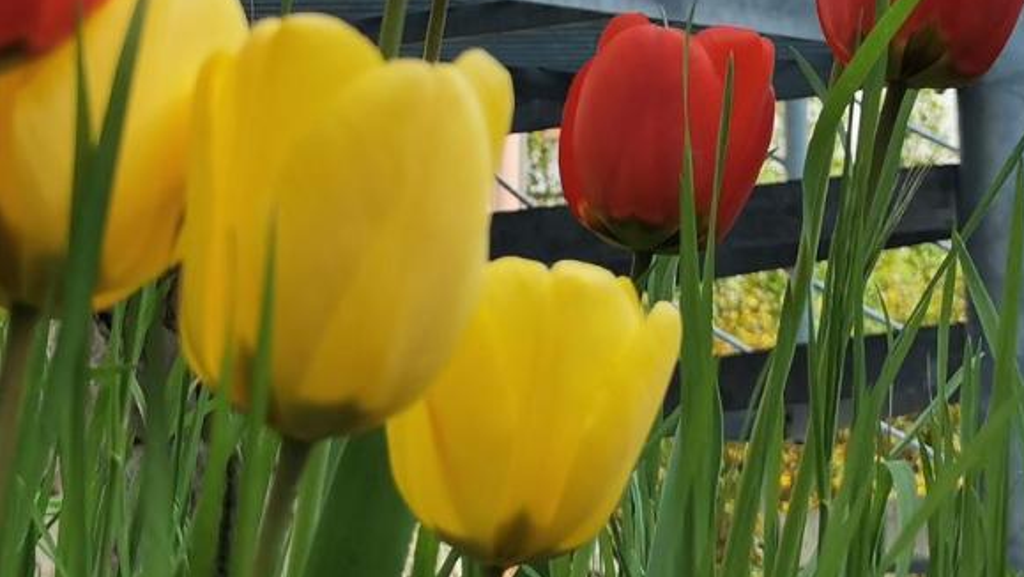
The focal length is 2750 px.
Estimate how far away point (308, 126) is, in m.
1.510
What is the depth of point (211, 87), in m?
1.516
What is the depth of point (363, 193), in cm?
151.1
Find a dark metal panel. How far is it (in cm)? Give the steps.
Pixel: (743, 243)
Opposite edges: (492, 246), (955, 213)
Apparent size = sqrt((955 - 492)**2 + (246 - 213)**2) = 464 px
Real size ~ 63.5 cm
Distance from the camera = focal length * real size / apparent size = 2750 * 63.5 / 464 = 376.3 cm
